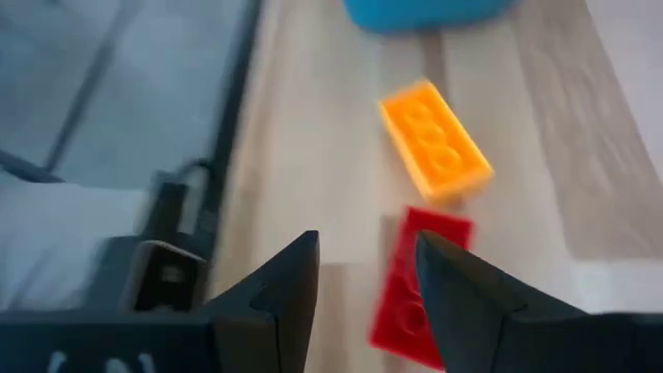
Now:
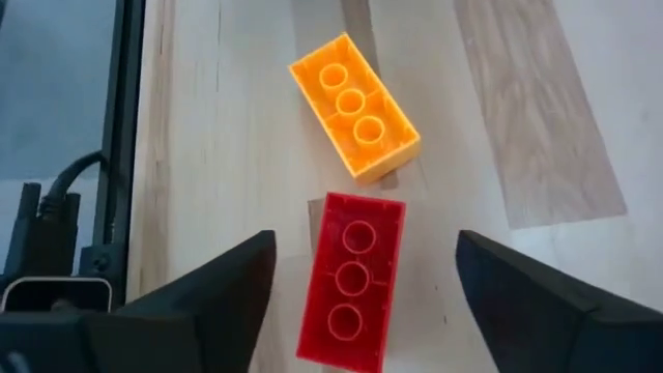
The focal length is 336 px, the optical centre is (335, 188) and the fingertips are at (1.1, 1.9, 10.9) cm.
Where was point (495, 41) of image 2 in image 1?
[559, 98]
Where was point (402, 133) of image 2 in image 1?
[474, 163]
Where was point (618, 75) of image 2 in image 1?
out of view
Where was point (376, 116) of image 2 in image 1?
[452, 148]
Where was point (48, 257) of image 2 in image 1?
[167, 231]
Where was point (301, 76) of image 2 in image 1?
[389, 111]
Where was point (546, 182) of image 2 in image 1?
[607, 222]
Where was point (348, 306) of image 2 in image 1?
[416, 303]
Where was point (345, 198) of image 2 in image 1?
[421, 211]
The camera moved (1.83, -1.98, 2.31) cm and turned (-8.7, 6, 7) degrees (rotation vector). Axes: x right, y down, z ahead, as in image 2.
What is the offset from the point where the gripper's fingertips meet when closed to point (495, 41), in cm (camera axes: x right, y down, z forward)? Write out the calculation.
Same point in image 1: (559, 98)
Lens distortion: small
Corrected for the turn = (559, 98) rotated by (8.7, -6, -7) degrees = (507, 23)
Parallax in y = 23 - 41 = -18 px
Pixels from centre = 23 - 188 = -165 px
Depth = (focal length × move down - pixels from centre × move ahead) / parallax = (336 × (-1.98) - (-165) × 2.31) / (-18) = (-665.28 - (-381.15)) / (-18) = -284.13 / (-18) = 15.8 cm
Right of the camera = (x - centre x) × depth / focal length = (495 - 335) × 15.8 / 336 = 7.5 cm
Down from the camera = (y - centre y) × depth / focal length = (41 - 188) × 15.8 / 336 = -6.9 cm
Offset = (right, down, depth) - fingertips = (7.5, -6.9, 15.8) - (1.1, 1.9, 10.9) = (6.4, -8.8, 4.9) cm
Between the fingers? no
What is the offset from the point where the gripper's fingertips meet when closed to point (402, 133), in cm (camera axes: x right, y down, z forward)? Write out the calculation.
Same point in image 1: (474, 163)
Lens distortion: small
Corrected for the turn = (474, 163) rotated by (8.7, -6, -7) degrees = (430, 98)
Parallax in y = 98 - 133 = -35 px
Pixels from centre = 98 - 188 = -90 px
Depth = (focal length × move down - pixels from centre × move ahead) / parallax = (336 × (-1.98) - (-90) × 2.31) / (-35) = (-665.28 - (-207.9)) / (-35) = -457.38 / (-35) = 13.1 cm
Right of the camera = (x - centre x) × depth / focal length = (402 - 335) × 13.1 / 336 = 2.6 cm
Down from the camera = (y - centre y) × depth / focal length = (133 - 188) × 13.1 / 336 = -2.1 cm
Offset = (right, down, depth) - fingertips = (2.6, -2.1, 13.1) - (1.1, 1.9, 10.9) = (1.5, -4.0, 2.2) cm
Between the fingers? no
